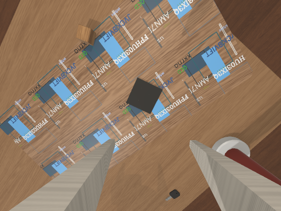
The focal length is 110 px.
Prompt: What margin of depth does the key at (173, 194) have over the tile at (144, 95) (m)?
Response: 0.061 m

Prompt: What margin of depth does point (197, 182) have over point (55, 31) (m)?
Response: 0.072 m

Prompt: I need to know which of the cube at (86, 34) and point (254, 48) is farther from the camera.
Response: point (254, 48)

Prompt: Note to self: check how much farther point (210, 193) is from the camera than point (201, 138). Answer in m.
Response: 1.103 m

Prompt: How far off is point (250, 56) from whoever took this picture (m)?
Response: 0.266 m

